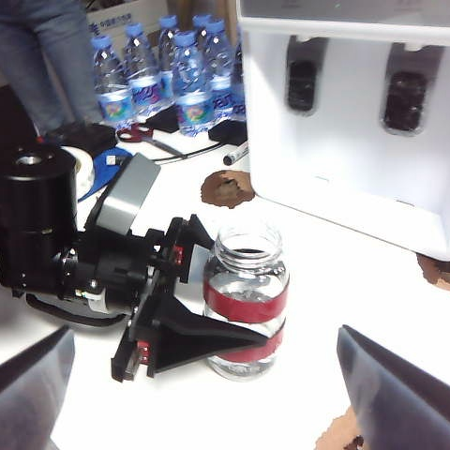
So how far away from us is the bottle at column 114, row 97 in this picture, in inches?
31.3 in
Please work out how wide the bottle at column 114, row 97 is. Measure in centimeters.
5.7 cm
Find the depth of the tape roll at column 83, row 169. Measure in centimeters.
62.9 cm
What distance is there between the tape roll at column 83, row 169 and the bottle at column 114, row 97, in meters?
0.225 m
